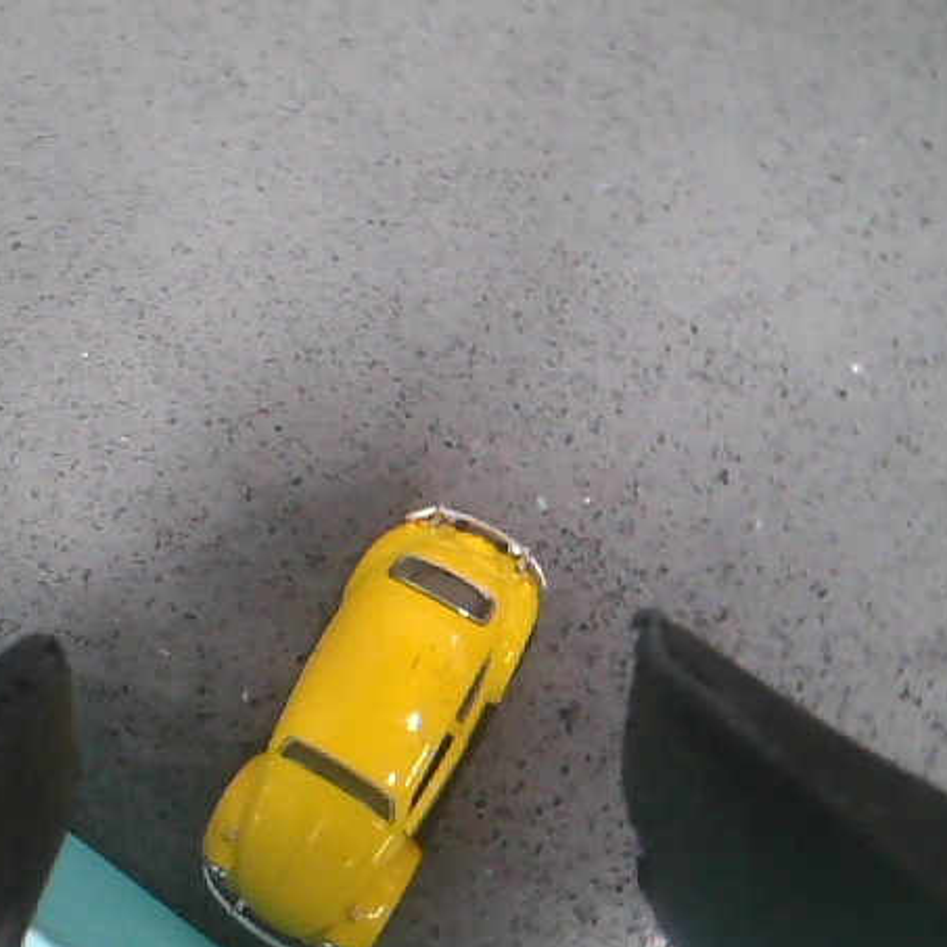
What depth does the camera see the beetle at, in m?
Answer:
0.228 m.
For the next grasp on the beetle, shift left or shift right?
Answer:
Right.
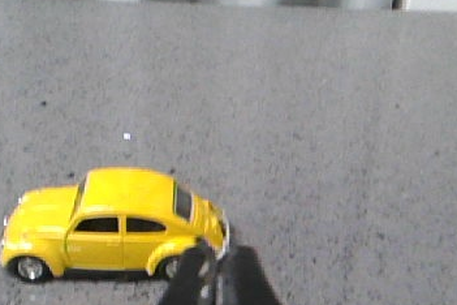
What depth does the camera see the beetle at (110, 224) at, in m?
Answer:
0.292 m.
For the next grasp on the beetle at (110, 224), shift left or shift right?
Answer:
Left.
